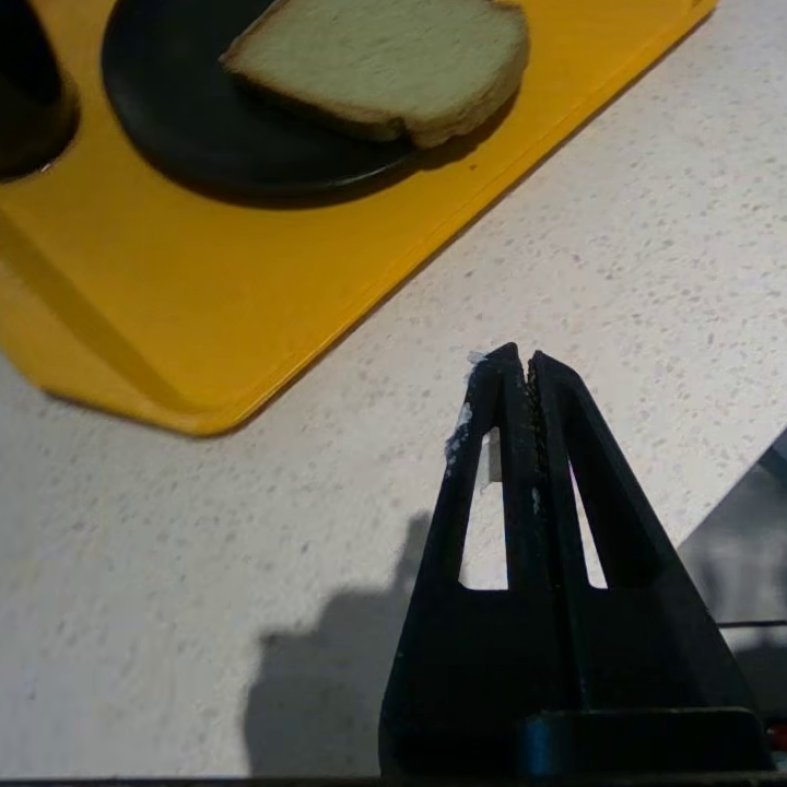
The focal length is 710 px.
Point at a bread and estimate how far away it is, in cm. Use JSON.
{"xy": [392, 67], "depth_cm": 34.8}
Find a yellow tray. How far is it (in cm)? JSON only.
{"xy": [159, 298], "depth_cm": 33.5}
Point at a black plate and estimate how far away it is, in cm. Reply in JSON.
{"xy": [236, 149], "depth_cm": 34.7}
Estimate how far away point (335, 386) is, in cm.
31.7
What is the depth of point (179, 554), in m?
0.289
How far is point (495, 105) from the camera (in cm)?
34.5
